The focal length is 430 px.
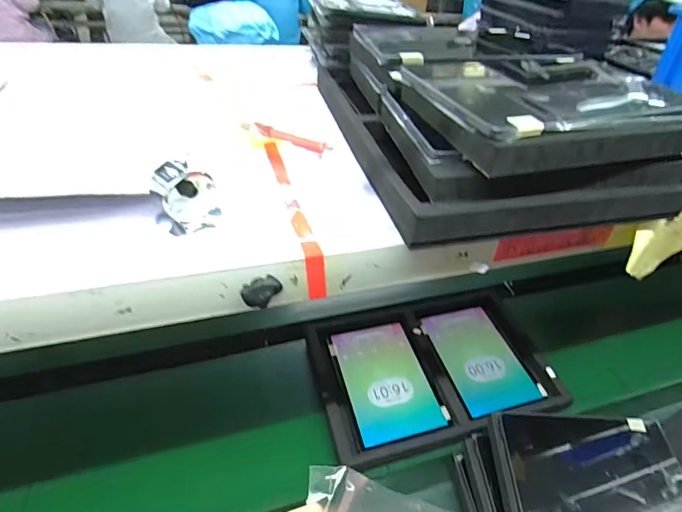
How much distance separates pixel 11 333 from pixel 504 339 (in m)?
0.784

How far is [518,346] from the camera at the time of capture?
2.722ft

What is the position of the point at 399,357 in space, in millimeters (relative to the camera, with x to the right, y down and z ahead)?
(115, 196, 815)

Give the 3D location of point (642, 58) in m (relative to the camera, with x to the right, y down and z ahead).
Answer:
(0.694, -0.453, 0.917)

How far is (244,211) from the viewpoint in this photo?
0.400 metres

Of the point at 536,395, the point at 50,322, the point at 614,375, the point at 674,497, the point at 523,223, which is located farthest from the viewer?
the point at 614,375

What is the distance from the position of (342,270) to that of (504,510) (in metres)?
0.439

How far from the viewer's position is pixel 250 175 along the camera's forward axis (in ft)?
1.474

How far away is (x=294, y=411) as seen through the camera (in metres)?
0.822

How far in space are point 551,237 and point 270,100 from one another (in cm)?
42.6

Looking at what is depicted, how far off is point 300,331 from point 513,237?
0.570m

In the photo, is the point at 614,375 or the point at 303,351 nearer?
the point at 303,351

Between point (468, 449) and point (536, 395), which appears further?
point (536, 395)

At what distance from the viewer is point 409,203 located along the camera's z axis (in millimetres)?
351

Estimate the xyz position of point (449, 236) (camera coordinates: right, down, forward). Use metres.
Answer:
(0.092, -0.017, 0.354)

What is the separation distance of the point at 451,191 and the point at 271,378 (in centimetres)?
60.6

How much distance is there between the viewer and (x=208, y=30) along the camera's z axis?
1064mm

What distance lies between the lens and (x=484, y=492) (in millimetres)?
589

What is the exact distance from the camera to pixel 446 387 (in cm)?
76.1

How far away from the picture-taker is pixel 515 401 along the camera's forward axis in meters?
0.737

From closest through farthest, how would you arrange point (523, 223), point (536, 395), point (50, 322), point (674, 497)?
point (50, 322) < point (523, 223) < point (674, 497) < point (536, 395)

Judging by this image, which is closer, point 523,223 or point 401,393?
point 523,223

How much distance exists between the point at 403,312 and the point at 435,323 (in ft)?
0.237
